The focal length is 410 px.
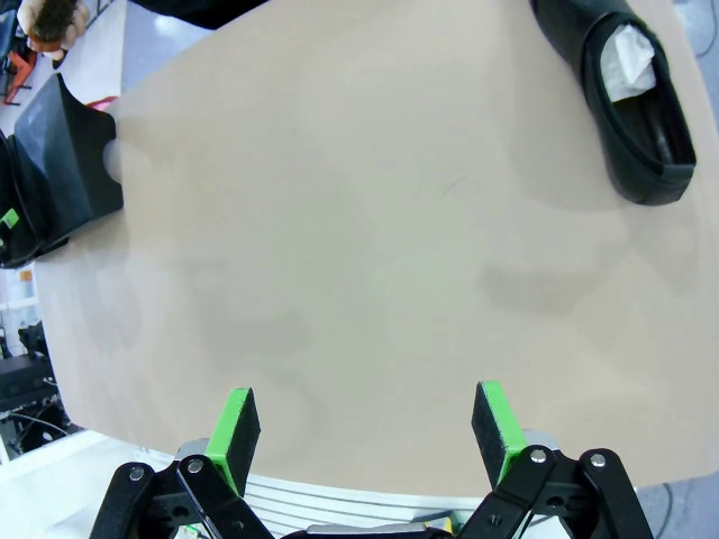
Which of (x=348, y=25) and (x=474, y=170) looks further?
(x=348, y=25)

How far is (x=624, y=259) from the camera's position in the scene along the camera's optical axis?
298 millimetres

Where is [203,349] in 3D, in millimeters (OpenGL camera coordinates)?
(-205, -97, -506)

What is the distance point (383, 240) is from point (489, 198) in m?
0.107

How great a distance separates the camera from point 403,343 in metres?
0.390

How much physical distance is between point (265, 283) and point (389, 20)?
0.313m

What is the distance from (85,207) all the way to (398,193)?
0.448 metres

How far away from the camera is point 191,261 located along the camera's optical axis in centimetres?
49.6

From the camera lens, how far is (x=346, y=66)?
0.379 metres

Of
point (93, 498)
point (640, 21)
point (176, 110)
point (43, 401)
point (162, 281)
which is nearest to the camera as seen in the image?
point (640, 21)

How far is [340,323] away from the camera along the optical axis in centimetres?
41.6

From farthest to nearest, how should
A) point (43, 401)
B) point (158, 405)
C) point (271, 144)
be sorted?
1. point (43, 401)
2. point (158, 405)
3. point (271, 144)

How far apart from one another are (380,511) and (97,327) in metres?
0.586

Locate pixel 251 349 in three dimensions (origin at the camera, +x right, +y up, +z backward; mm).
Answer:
(-129, -88, -471)

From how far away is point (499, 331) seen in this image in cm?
35.1

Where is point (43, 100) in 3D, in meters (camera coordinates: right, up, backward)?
(-0.500, 0.279, -0.460)

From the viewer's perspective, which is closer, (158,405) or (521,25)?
(521,25)

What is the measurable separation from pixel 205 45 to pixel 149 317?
0.394m

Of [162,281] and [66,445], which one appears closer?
[162,281]

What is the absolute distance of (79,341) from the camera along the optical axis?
66.7 cm

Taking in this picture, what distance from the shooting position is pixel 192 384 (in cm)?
52.6

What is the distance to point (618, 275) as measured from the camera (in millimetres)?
302

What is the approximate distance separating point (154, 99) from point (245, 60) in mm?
176
